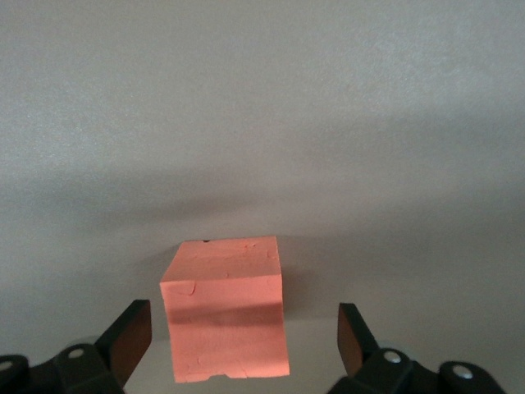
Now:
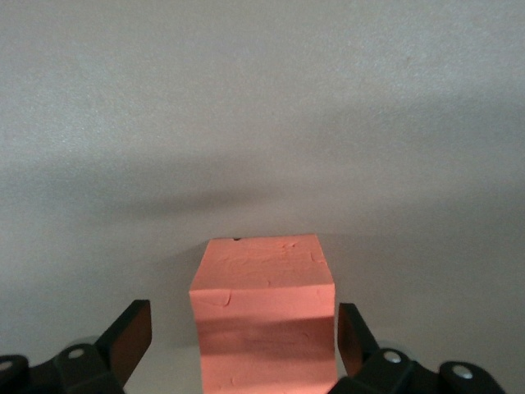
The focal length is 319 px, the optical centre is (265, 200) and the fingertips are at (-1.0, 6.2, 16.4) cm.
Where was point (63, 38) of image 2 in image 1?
[51, 68]
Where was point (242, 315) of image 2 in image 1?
[205, 302]
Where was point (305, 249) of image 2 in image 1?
[263, 248]
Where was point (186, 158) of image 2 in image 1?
[160, 170]
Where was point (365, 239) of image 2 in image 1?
[317, 239]
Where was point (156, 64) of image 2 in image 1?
[133, 90]
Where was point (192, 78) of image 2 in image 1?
[165, 102]
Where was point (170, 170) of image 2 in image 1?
[146, 181]
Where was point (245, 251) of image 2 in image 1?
[212, 251]
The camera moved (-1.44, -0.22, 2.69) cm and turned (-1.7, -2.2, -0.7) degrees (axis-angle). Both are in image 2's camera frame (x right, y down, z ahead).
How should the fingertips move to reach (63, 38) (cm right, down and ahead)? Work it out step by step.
Match in image 1: (51, 68)
Lens distortion: small
Corrected for the turn = (51, 68) rotated by (1.7, 2.2, 0.7) degrees = (67, 58)
Parallax in y = 58 − 38 = 20 px
Pixels from centre = 58 − 200 = -142 px
Depth = (focal length × move down − pixels from centre × move ahead) ÷ parallax = (319 × (-0.22) − (-142) × 2.69) ÷ 20 = (-70.18 − (-381.98)) ÷ 20 = 311.8 ÷ 20 = 15.6 cm
Right of the camera = (x − centre x) × depth ÷ focal length = (63 − 265) × 15.6 ÷ 319 = -9.9 cm
Down from the camera = (y − centre y) × depth ÷ focal length = (38 − 200) × 15.6 ÷ 319 = -7.9 cm
From the fingertips = (right, down, depth) − fingertips = (-9.9, -7.9, 15.6) − (-1.0, 6.2, 16.4) = (-8.9, -14.1, -0.8) cm
Between the fingers? no
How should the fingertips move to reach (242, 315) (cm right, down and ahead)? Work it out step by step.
Match in image 1: (205, 302)
Lens distortion: small
Corrected for the turn = (205, 302) rotated by (1.7, 2.2, 0.7) degrees = (217, 290)
Parallax in x = 217 − 242 = -25 px
Pixels from centre = 217 − 265 = -48 px
Depth = (focal length × move right − pixels from centre × move ahead) ÷ parallax = (319 × (-1.44) − (-48) × 2.69) ÷ (-25) = (-459.36 − (-129.12)) ÷ (-25) = -330.24 ÷ (-25) = 13.2 cm
Right of the camera = (x − centre x) × depth ÷ focal length = (242 − 265) × 13.2 ÷ 319 = -1.0 cm
Down from the camera = (y − centre y) × depth ÷ focal length = (315 − 200) × 13.2 ÷ 319 = 4.8 cm
From the fingertips = (right, down, depth) − fingertips = (-1.0, 4.8, 13.2) − (-1.0, 6.2, 16.4) = (0.0, -1.4, -3.2) cm
Between the fingers? maybe
